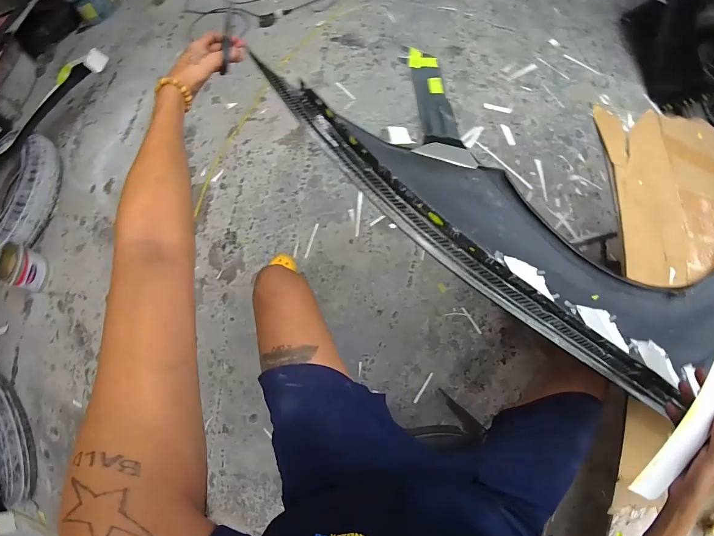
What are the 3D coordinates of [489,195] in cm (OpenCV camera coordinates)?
(20.9, -11.3, 55.9)

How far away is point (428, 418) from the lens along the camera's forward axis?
1.021 metres

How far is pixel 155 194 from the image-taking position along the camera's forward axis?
1.042 ft

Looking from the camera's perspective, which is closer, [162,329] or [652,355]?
[162,329]

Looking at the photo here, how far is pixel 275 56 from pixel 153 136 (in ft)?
4.094

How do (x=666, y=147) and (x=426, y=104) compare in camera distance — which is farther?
(x=666, y=147)

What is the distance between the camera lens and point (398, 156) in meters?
0.568

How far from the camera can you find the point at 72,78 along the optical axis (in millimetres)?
1074

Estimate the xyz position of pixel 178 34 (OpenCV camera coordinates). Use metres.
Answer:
(-0.881, -1.148, 1.433)

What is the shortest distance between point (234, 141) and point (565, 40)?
5.155 ft

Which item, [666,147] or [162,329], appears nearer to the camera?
[162,329]

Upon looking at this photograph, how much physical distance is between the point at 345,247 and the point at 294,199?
233 millimetres

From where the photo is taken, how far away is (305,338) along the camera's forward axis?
1.748 ft

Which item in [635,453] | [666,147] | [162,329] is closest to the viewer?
[162,329]

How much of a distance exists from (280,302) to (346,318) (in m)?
0.533

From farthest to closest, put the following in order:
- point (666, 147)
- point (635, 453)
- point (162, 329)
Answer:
point (666, 147) > point (635, 453) > point (162, 329)

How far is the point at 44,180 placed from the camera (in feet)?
3.544

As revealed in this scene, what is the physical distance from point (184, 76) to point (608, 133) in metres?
0.742

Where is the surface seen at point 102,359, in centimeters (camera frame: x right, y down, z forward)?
(-17.5, 6.3, 20.9)

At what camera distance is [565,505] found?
0.879 meters

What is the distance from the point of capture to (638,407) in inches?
18.04

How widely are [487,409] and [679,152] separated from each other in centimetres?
85.4

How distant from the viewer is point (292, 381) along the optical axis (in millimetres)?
504
